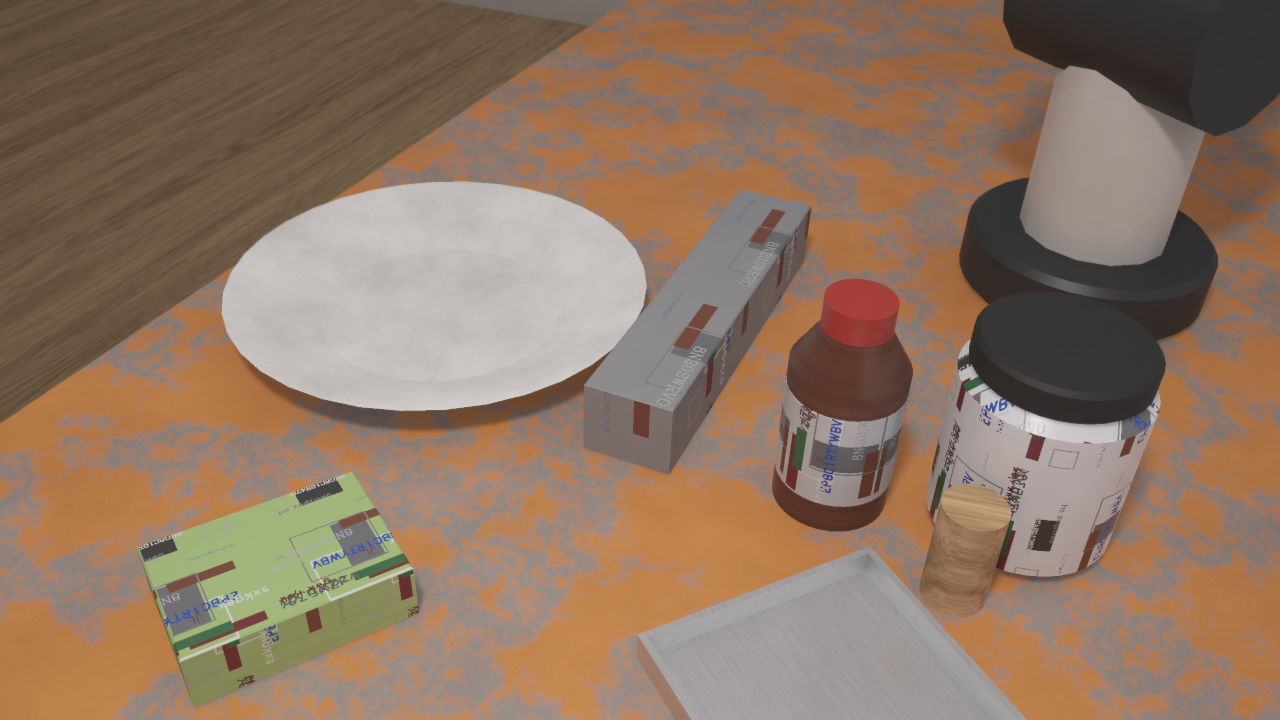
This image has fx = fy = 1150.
Q1. The point at <7, 154> farther than the box at <277, 585> by (m)? Just the number.
A1. 2.310

Q2. The point at <1217, 495> farther than the jar at <1050, 423> by (m)? Just the number.
A2. 0.093

Q3. Depth to the cylinder at <964, 549>, please. I need it in m. Just the number.
A3. 0.442

Q4. Please report the distance between the lens and the point at <507, 64>. I need it in m. Just the number.
A4. 3.272

Q5. Range to the point at <178, 562> (m)? Just the number.
A5. 0.439

